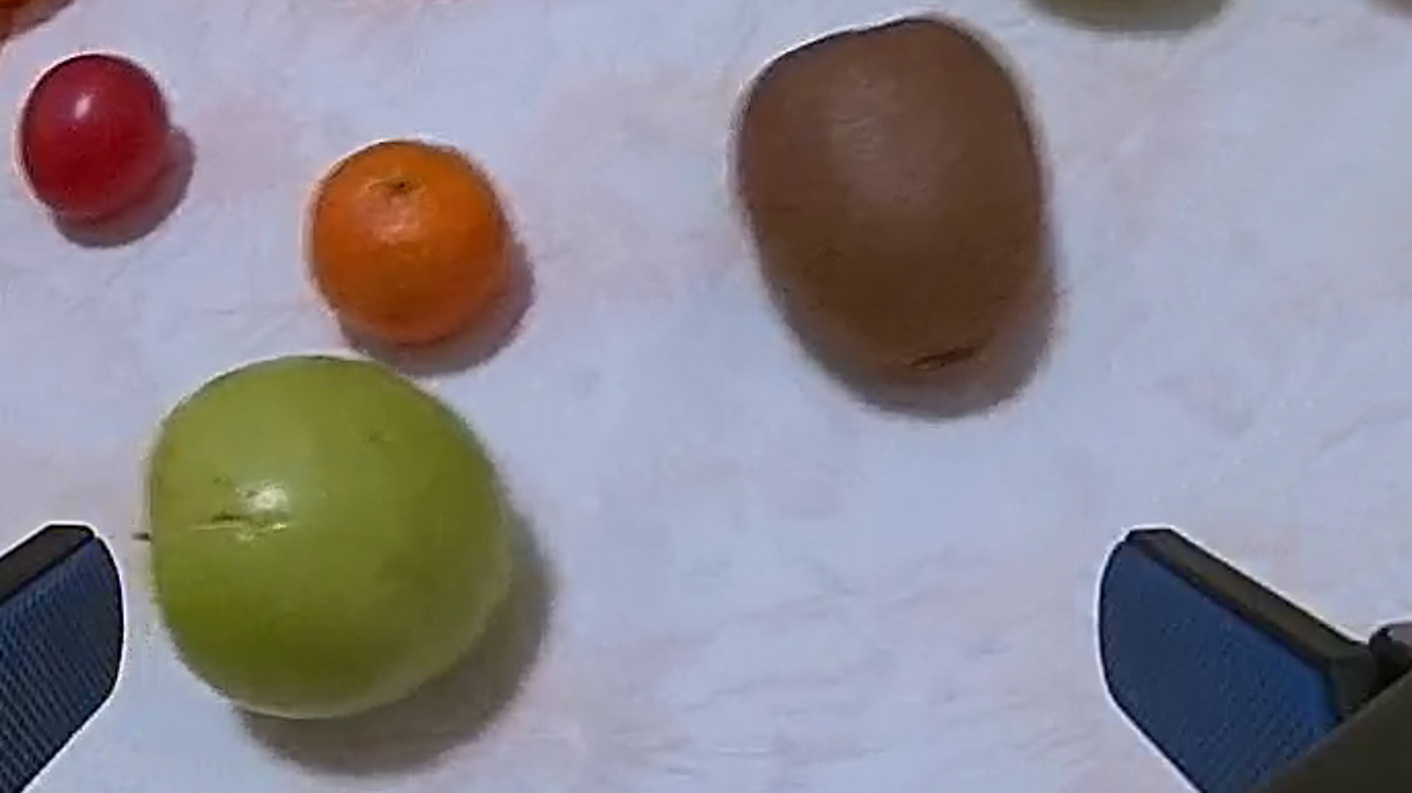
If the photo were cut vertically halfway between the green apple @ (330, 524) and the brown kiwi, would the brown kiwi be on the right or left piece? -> right
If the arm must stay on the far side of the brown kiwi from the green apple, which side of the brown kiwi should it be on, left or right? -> right
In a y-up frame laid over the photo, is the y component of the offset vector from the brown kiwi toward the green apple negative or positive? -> negative
